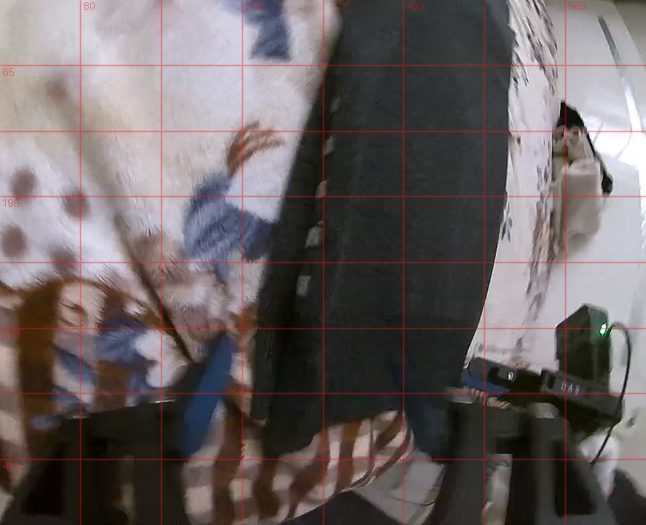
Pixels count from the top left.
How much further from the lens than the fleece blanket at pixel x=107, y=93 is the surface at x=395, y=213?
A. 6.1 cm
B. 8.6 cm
B
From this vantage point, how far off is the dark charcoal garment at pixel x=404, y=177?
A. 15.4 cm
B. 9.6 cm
A
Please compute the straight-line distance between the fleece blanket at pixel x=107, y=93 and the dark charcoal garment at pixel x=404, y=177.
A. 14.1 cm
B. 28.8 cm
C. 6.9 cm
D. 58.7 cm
A
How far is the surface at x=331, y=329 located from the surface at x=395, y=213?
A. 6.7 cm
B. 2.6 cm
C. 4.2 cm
A
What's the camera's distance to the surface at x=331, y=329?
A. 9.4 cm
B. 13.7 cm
B
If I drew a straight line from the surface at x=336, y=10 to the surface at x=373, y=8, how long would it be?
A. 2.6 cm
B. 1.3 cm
A
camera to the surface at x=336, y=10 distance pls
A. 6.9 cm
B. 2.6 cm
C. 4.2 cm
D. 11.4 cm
D
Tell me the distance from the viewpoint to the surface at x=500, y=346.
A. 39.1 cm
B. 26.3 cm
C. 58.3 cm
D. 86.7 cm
A
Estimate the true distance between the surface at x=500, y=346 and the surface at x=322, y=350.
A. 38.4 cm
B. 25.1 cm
A
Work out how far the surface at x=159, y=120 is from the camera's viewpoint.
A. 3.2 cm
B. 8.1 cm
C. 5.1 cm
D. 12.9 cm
B
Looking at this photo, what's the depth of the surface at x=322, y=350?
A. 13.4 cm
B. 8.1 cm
A
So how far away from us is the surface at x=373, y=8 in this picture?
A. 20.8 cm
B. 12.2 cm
B
